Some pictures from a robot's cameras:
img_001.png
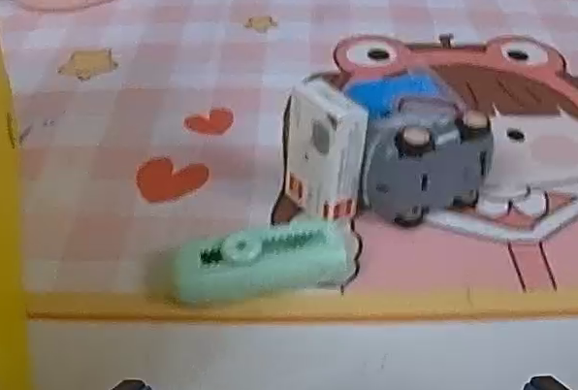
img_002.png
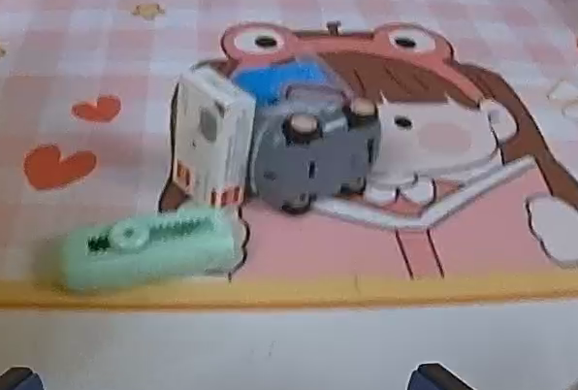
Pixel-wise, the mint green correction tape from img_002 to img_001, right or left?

right

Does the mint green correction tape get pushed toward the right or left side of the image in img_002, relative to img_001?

left

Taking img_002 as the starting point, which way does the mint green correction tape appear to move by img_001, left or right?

right

